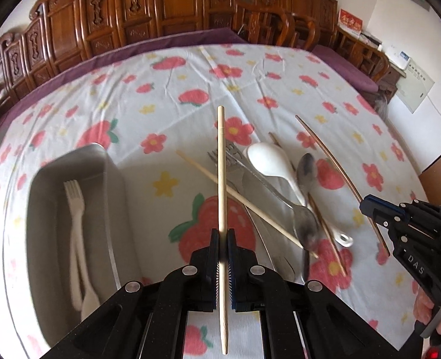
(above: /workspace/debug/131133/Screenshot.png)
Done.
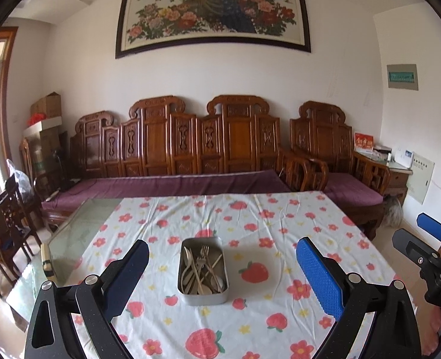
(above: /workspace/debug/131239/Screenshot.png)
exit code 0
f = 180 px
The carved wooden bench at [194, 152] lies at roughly 151.2 cm from the camera.
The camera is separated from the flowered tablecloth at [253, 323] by 32.0 cm.
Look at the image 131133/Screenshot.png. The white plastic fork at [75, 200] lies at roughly 17.0 cm from the camera.
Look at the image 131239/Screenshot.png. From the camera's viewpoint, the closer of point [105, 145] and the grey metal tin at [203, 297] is the grey metal tin at [203, 297].
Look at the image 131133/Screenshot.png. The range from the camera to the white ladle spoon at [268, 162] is 20.0 cm.
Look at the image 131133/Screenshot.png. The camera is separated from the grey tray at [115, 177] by 16.9 cm.
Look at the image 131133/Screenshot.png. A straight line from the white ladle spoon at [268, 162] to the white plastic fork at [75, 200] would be 23.4 cm long.
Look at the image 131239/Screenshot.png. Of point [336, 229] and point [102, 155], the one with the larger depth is point [102, 155].
